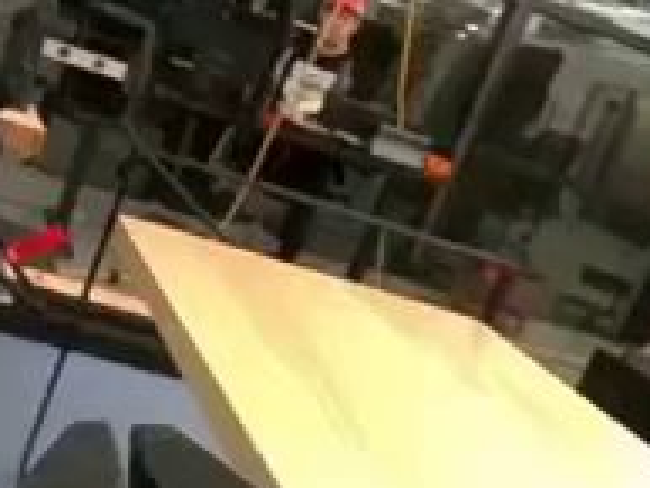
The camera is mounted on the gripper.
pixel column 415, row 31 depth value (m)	4.0
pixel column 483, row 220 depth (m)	4.2
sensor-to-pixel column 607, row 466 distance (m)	0.4
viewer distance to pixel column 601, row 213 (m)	4.4
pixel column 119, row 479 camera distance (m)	0.1
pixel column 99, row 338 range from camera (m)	0.8
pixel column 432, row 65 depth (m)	4.1
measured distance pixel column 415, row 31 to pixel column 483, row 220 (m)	0.7
